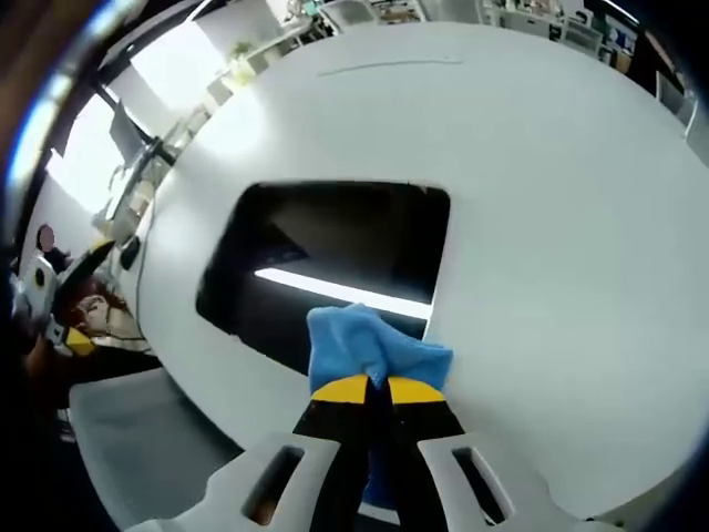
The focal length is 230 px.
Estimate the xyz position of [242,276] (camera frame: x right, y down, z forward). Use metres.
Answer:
(-0.114, 0.004, 0.191)

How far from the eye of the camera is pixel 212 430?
14.9 centimetres

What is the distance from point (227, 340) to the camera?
0.176 metres

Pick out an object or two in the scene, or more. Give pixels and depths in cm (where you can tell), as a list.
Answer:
- mirror [332, 261]
- bunched blue cloth [371, 347]: 11.3 cm

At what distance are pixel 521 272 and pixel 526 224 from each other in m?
0.040

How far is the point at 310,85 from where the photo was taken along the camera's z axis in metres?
0.343

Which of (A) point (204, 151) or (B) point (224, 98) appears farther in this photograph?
(B) point (224, 98)

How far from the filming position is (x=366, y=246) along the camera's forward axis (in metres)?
0.165

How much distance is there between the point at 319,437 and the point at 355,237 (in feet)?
0.444

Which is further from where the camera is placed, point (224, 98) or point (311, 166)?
point (224, 98)

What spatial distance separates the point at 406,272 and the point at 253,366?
139mm

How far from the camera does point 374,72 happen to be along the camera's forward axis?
298 millimetres

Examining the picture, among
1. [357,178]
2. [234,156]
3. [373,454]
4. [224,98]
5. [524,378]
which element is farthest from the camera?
[224,98]

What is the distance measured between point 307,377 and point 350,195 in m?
0.145

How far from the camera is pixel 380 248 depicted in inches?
6.35

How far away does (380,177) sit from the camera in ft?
0.630

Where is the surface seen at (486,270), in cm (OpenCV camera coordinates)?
(7.9, 0.0, 13.9)

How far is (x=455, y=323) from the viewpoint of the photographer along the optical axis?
134 millimetres
